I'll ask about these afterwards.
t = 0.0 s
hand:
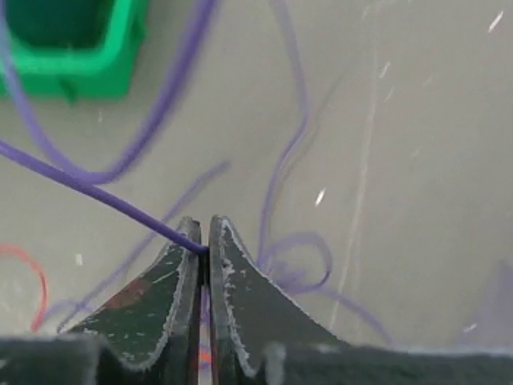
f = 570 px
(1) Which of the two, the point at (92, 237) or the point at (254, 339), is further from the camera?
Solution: the point at (92, 237)
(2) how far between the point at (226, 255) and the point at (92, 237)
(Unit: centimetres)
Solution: ~27.8 centimeters
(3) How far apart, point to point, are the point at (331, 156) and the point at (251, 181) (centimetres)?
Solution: ~5.6 centimeters
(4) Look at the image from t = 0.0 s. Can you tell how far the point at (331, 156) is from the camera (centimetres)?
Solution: ~38.3 centimeters
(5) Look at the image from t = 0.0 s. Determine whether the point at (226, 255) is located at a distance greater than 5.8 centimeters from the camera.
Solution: yes
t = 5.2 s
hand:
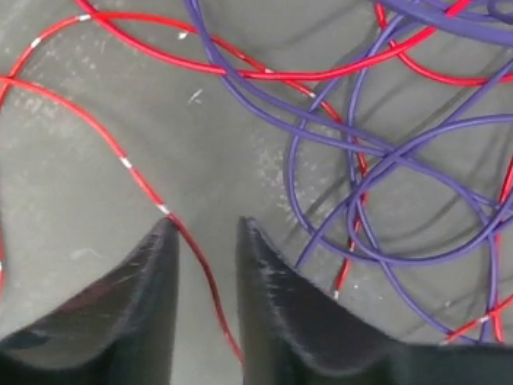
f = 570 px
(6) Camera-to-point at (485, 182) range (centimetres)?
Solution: ~17.3 centimeters
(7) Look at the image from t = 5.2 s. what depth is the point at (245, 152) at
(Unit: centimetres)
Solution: ~16.0 centimeters
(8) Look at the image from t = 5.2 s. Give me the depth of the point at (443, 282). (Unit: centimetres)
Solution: ~18.0 centimeters
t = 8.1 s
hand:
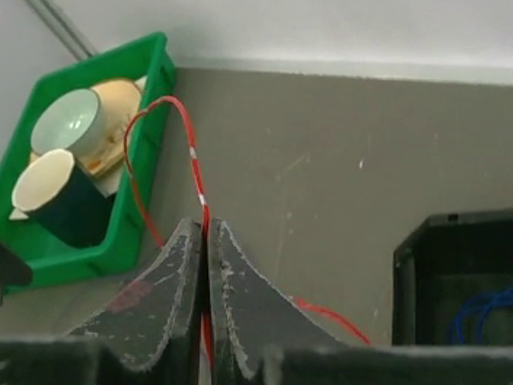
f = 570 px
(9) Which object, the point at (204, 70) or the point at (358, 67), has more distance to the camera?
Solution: the point at (204, 70)
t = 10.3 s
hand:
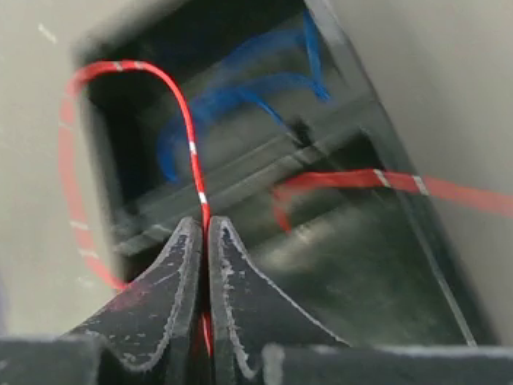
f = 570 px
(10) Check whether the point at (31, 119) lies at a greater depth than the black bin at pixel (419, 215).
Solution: yes
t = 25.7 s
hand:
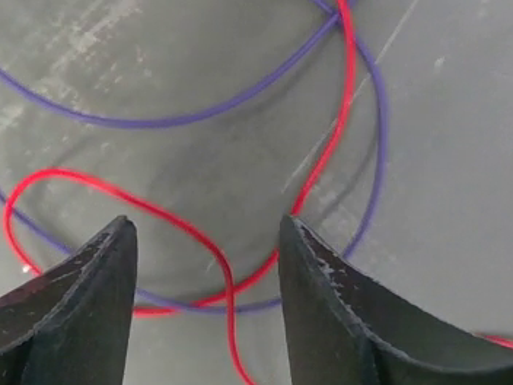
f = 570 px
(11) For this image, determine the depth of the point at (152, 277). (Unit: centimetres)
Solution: ~16.9 centimeters
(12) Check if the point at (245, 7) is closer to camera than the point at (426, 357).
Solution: no
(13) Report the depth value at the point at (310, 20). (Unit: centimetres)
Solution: ~15.3 centimeters
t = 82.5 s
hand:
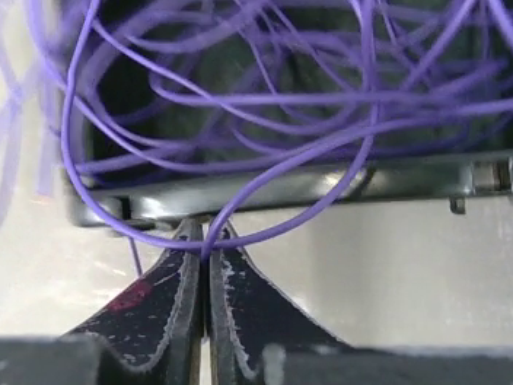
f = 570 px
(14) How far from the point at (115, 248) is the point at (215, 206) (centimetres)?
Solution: ~11.1 centimeters
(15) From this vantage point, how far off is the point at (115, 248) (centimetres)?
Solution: ~24.3 centimeters
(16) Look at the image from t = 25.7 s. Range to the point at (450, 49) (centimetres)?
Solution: ~15.9 centimeters
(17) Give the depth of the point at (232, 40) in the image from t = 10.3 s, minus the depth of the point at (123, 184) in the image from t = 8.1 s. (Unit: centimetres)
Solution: -29.2 centimeters
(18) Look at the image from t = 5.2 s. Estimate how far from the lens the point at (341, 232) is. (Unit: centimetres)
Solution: ~17.1 centimeters
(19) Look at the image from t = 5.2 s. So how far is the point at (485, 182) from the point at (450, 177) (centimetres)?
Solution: ~1.3 centimeters
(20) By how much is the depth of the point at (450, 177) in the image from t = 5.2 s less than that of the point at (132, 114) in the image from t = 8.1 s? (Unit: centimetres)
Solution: 58.3 centimeters
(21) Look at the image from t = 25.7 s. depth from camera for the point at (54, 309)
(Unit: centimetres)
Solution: ~8.7 centimeters
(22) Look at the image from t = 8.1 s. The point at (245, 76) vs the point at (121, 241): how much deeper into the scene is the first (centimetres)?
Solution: ~14.6 centimeters
